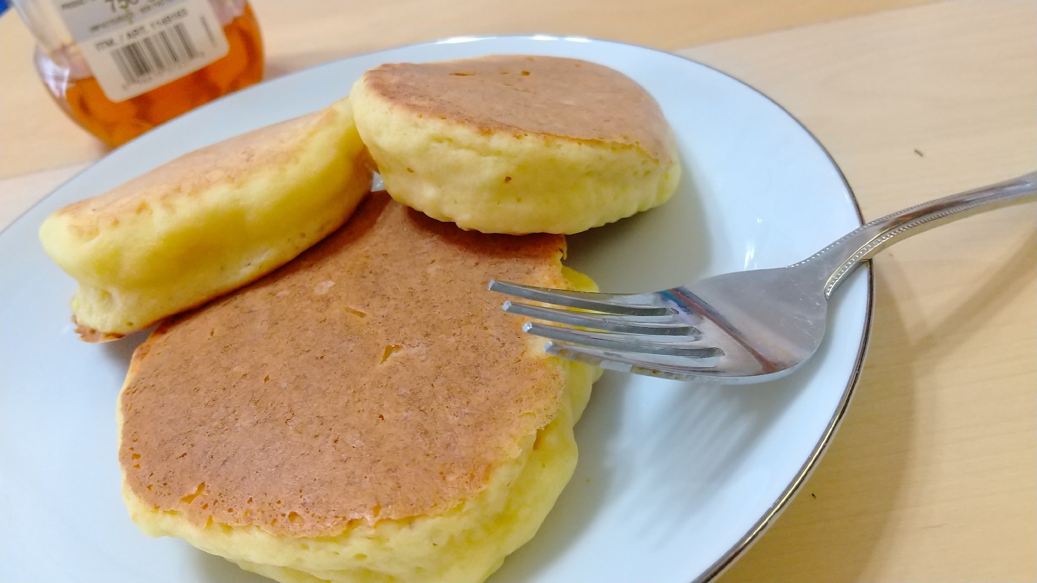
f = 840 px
| farther from viewpoint the golden brown pancake top located at (x=344, y=380) vs the barcode on label located at (x=156, y=54) | the barcode on label |
| depth to the fork tine located at (x=619, y=342) | 0.179 metres |
| sensor-to-pancake located at (x=207, y=221) distance | 0.205 metres |
| the barcode on label located at (x=156, y=54) long side | 0.027 metres |
| the golden brown pancake top located at (x=344, y=380) real-world length | 0.106 metres |
| the pancake located at (x=207, y=221) maximum length | 0.082 metres |
